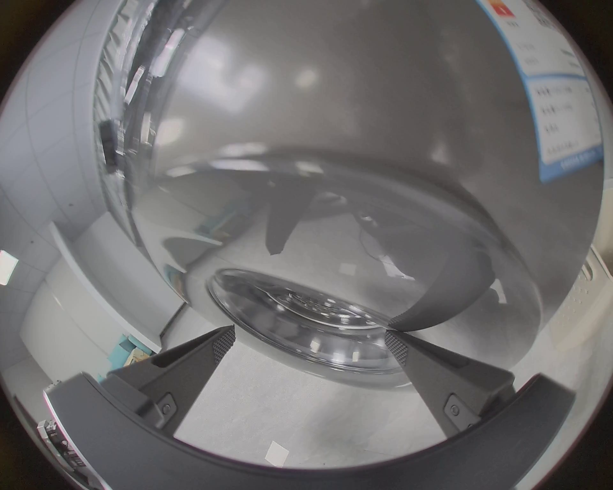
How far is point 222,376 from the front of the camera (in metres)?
0.29
